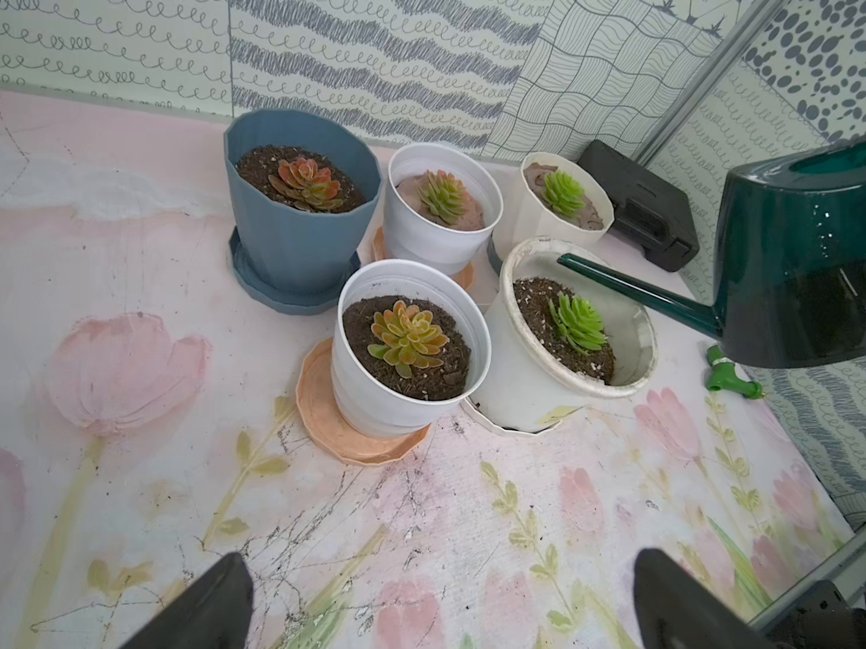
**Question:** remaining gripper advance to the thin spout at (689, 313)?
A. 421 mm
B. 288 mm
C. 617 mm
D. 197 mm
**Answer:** B.

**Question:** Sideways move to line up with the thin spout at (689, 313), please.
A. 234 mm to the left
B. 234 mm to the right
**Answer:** B.

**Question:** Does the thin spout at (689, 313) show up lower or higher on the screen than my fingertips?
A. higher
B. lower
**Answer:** A.

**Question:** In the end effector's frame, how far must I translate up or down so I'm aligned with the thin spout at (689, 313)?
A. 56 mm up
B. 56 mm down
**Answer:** B.

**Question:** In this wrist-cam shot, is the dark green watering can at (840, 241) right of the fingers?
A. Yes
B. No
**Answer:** A.

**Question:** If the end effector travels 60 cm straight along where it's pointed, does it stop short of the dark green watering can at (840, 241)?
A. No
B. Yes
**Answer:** A.

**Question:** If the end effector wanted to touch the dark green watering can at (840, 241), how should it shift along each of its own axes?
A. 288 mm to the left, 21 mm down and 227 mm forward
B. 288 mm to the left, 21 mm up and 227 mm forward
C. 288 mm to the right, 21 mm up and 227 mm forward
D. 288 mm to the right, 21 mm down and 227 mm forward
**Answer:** C.

